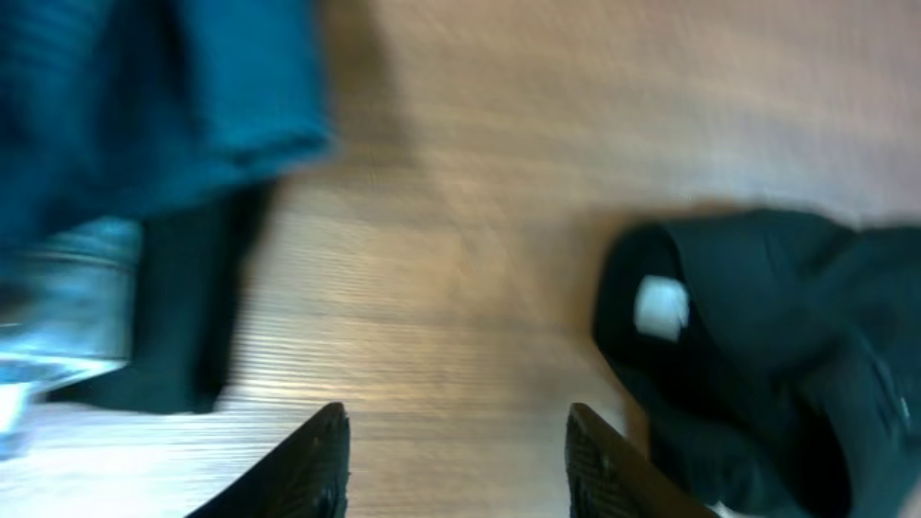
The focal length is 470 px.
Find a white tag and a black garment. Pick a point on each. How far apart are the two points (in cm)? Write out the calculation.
White tag: at (659, 310), depth ≈ 27.1 cm
Black garment: at (779, 394), depth ≈ 24.8 cm
Difference across the image ≈ 7.0 cm
Depth difference = 27.1 − 24.8 = 2.3 cm
Straight-line distance = √(difference across the image² + depth difference²) = √(7.0² + 2.3²) = 7.4 cm
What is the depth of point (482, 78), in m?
0.251
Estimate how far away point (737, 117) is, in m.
0.289
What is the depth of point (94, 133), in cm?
13.4
